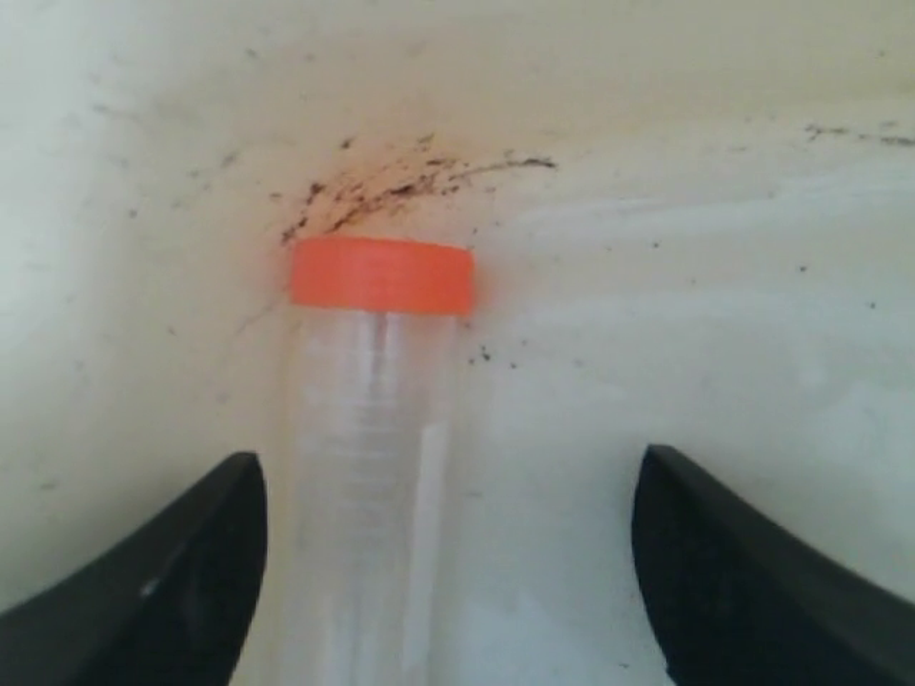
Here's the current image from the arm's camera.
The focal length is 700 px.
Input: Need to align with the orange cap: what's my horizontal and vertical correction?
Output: Left 0.013 m; up 0.036 m.
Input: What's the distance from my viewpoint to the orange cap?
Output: 0.120 m.
